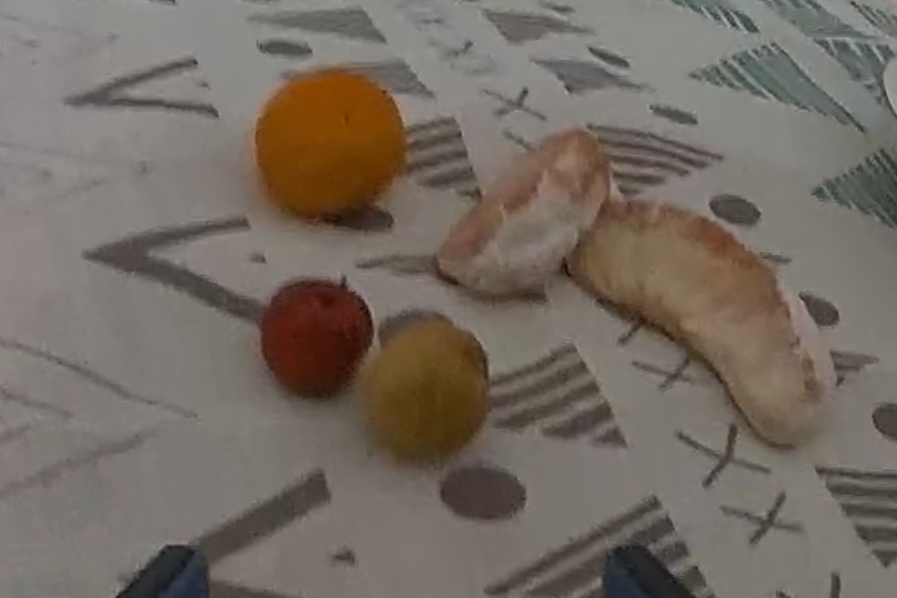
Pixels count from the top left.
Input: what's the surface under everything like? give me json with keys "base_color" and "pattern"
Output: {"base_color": "white", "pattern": "geometric shapes"}
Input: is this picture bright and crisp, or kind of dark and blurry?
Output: it's fairly dim and a bit soft and blurry.
Input: Not the length, the width: how wide is the yellow-green fruit at (423,387)?
Output: about 2.7 cm
Input: Let me check the distance from the red fruit at (315,336) to the yellow-green fruit at (423,387).
Output: about 2.7 cm
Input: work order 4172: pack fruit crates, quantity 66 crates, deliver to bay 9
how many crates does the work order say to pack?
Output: 66 crates
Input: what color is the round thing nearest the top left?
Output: it's orange.
Input: How far from the camera would you say the yellow-green fruit at (423,387) is?
Output: about 21.4 cm
